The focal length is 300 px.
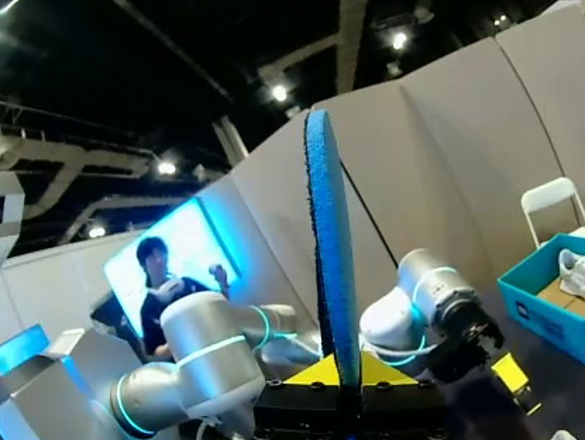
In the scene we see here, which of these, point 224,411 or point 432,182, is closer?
point 224,411

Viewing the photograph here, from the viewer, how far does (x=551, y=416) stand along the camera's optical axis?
0.310 m

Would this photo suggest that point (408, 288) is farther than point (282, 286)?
No

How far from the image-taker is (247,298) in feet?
6.897

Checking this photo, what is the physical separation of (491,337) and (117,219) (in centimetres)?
569.9

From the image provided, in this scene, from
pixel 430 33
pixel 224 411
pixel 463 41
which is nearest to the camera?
pixel 224 411

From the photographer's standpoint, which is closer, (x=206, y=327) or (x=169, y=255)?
(x=206, y=327)

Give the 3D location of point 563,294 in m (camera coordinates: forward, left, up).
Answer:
(0.582, -0.786, -0.209)

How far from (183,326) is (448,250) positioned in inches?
71.36

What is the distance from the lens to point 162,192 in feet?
16.837

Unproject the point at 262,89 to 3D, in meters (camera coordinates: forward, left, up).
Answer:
(5.033, 0.618, 2.357)

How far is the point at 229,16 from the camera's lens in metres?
3.421

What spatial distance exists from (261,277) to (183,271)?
57.7cm

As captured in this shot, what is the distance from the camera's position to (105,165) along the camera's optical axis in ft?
14.349

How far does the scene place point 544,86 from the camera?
1.307m

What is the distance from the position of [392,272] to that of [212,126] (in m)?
4.635

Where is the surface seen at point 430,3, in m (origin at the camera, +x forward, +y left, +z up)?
(3.919, -2.217, 4.056)

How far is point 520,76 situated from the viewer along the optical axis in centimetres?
142.1

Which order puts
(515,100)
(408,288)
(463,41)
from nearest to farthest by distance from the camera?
(408,288), (515,100), (463,41)

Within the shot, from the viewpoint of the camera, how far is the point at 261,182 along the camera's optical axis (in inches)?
80.22

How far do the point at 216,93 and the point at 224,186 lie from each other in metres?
3.341

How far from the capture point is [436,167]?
5.953 feet

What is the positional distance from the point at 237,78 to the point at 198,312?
16.539 ft
